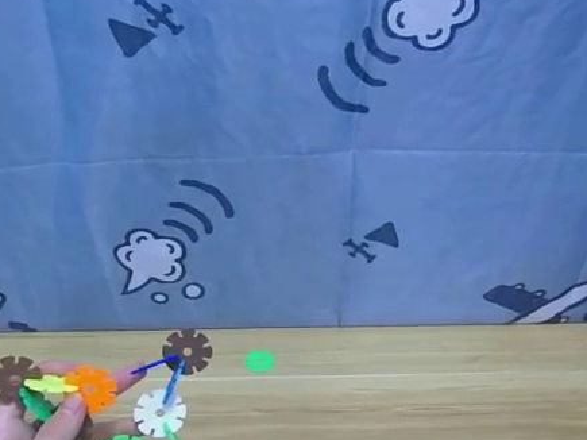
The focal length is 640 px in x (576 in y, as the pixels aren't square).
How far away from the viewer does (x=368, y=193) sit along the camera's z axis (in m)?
0.610

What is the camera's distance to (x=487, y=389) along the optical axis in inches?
24.96

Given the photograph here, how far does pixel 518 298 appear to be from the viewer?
0.689 metres

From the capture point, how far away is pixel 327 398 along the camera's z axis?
2.055 feet

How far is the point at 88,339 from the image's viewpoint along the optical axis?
69.9cm

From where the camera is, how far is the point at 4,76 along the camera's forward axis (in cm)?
52.8

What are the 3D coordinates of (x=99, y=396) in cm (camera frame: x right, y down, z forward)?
(-11.9, 12.0, 38.4)

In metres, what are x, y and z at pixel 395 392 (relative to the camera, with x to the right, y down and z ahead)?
(0.101, 0.190, 0.633)

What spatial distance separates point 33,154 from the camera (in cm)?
57.6

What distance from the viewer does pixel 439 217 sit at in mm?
629

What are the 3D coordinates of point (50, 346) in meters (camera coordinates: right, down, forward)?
(-0.270, 0.156, 0.696)

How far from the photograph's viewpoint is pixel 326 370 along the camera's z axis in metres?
0.654
